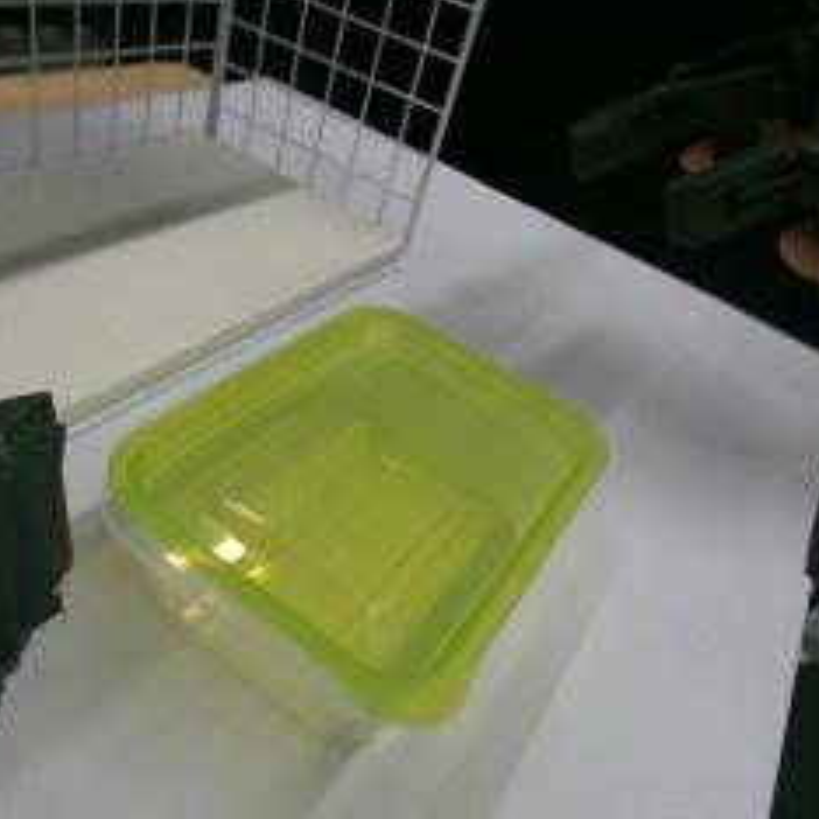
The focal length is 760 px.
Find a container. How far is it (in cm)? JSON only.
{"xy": [344, 502], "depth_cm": 28.2}
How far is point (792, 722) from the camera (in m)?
0.270
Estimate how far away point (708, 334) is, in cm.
47.9
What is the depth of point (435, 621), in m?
0.249
